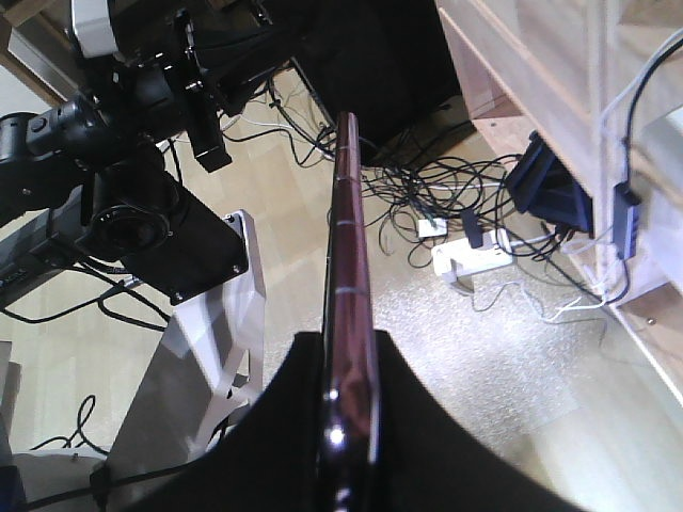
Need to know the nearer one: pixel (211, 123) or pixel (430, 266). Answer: pixel (211, 123)
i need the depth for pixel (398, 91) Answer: 1.49 meters
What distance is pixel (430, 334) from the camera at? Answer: 1.33 meters
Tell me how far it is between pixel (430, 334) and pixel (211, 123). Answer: 1.05 meters
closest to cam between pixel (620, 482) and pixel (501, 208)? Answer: pixel (620, 482)
